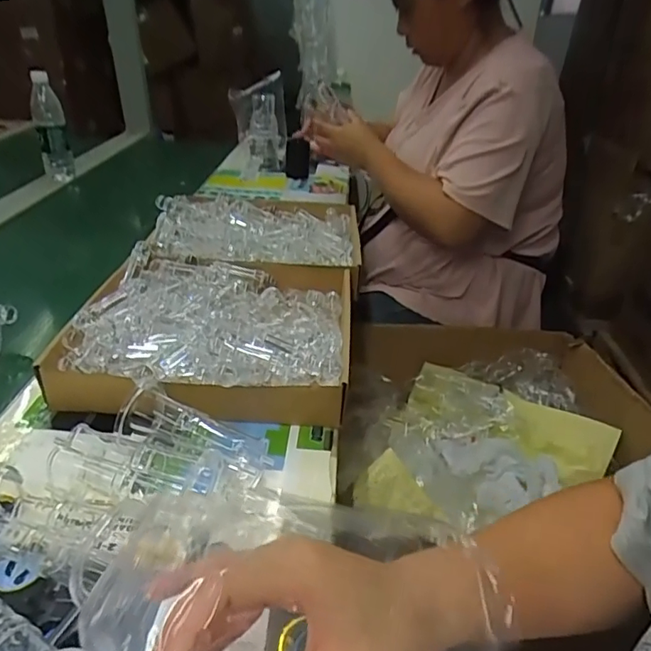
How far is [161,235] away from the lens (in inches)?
30.91

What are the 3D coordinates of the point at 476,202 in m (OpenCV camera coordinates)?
(0.237, -0.194, 0.830)

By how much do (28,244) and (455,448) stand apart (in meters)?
1.111

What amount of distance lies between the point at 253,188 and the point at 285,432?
882 millimetres

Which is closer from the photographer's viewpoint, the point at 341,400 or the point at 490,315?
the point at 341,400

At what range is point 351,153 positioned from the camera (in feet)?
3.298

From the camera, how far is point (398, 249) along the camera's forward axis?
1.041m

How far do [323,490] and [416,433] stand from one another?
0.486 metres

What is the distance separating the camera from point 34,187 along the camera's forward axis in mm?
1239

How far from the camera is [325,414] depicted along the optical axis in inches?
20.75

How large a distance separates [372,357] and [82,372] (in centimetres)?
50.1

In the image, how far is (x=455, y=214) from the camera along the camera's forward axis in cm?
85.7

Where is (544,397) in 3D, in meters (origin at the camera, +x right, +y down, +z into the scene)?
(0.352, 0.116, 0.849)

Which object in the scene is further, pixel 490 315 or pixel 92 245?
pixel 92 245

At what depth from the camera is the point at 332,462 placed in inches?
19.50

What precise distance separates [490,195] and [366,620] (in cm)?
72.3

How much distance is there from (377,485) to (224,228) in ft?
1.474

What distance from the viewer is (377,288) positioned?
3.511 feet

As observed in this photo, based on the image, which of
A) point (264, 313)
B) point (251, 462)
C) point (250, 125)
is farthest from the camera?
point (250, 125)

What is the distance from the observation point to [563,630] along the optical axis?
1.067ft

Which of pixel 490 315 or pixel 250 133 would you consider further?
pixel 250 133

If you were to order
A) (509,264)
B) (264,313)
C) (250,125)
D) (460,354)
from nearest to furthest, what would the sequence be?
(264,313) < (460,354) < (509,264) < (250,125)

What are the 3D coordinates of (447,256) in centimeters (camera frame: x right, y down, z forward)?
(22.3, -12.7, 96.8)
